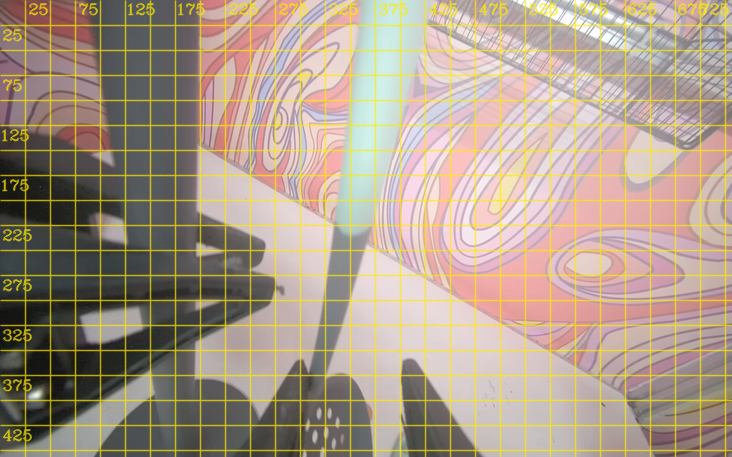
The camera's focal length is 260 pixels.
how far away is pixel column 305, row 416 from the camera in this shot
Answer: The camera is 88 millimeters from pixel column 305, row 416.
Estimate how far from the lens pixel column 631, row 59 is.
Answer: 338 millimeters.
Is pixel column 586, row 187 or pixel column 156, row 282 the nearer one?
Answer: It looks like pixel column 156, row 282 is nearer.
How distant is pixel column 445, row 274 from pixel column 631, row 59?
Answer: About 428 millimeters.
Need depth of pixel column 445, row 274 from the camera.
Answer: 593 millimeters from the camera.
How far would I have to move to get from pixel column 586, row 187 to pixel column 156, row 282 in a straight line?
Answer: Looks like 593 millimeters.
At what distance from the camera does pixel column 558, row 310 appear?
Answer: Somewhere near 541 millimeters.
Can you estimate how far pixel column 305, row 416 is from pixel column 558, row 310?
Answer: About 647 millimeters, straight-line.
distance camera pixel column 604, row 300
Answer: Roughly 503 millimeters.
